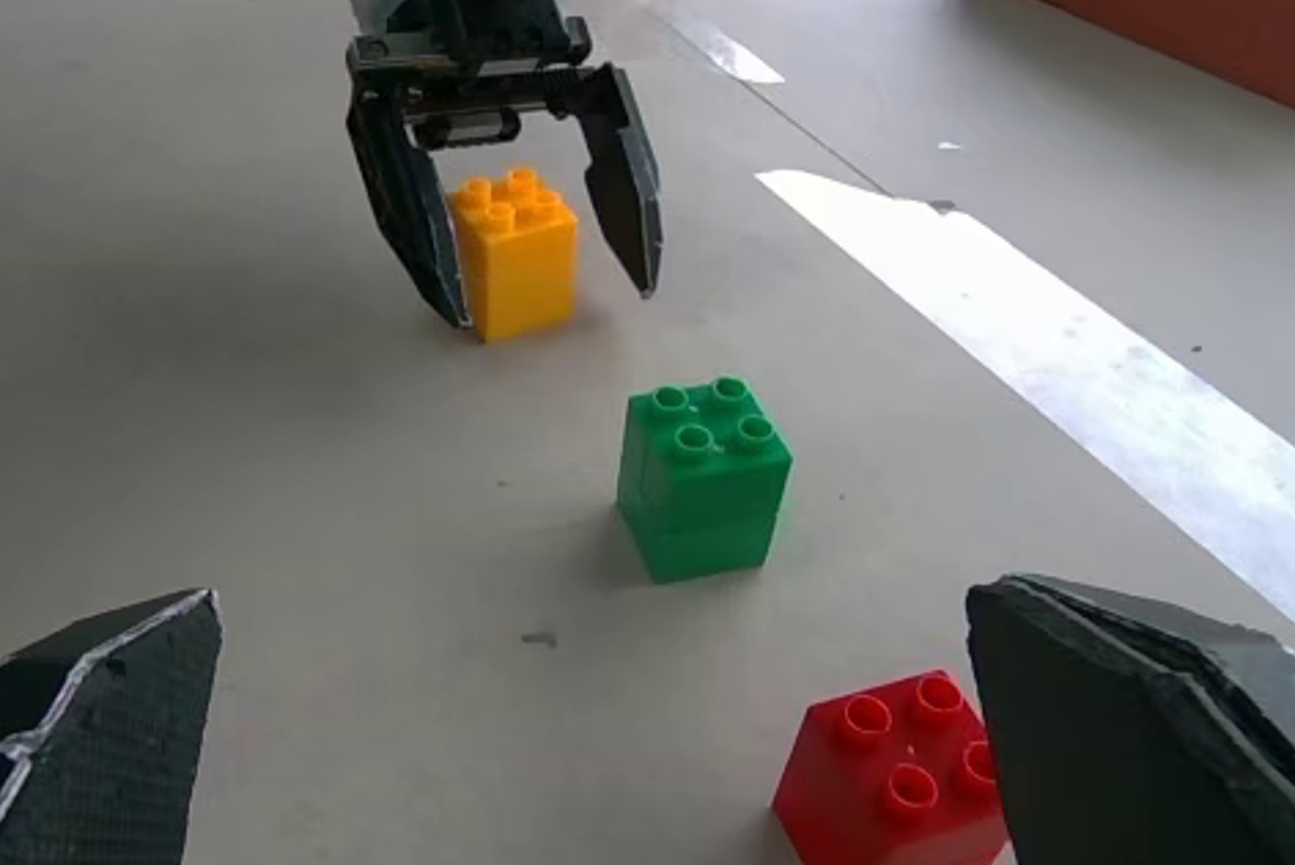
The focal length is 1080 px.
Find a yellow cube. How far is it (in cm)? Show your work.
Pixel: (511, 226)
Opposite edges: (507, 173), (534, 330)
Size in the image = √((534 − 507)² + (330 − 173)²) = 159 px
Physical size ≈ 4.8 cm
Depth = focal length × physical size / size in the image = 1080 × 4.8 / 159 = 32.6 cm
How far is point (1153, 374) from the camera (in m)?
0.326
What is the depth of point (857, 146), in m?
0.428
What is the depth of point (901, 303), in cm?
35.2
